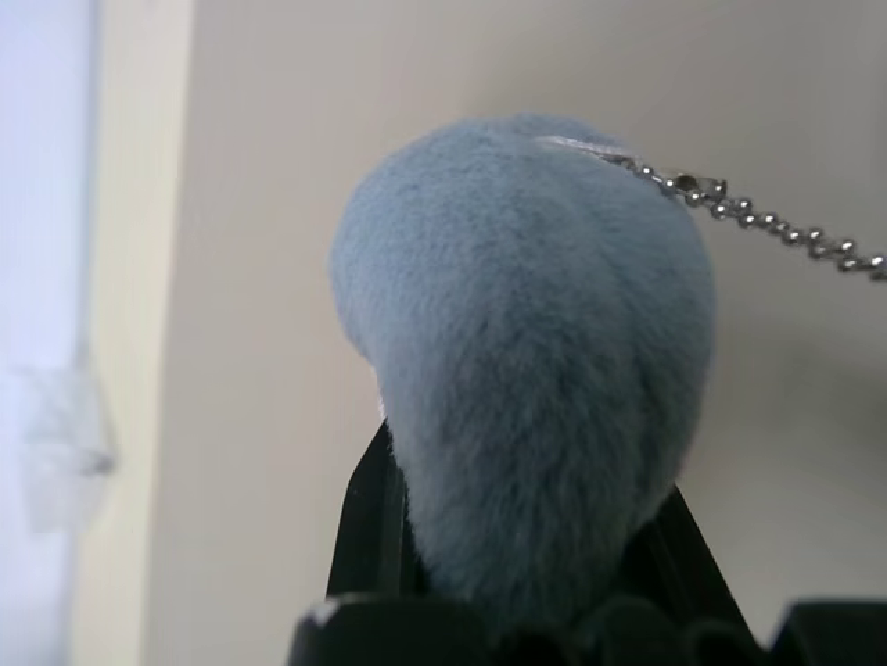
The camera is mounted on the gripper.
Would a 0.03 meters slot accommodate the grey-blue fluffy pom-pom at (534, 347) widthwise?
Nope.
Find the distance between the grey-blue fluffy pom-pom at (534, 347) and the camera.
Around 5.6 centimeters.
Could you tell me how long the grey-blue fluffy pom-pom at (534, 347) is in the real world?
Around 6.0 centimeters.
